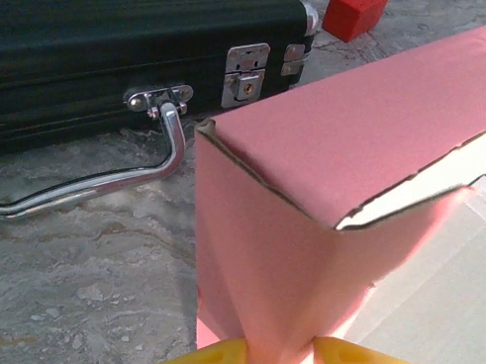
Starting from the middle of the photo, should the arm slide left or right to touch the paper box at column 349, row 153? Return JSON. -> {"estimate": "right"}
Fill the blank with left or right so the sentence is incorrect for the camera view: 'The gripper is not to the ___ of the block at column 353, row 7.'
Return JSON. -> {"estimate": "left"}
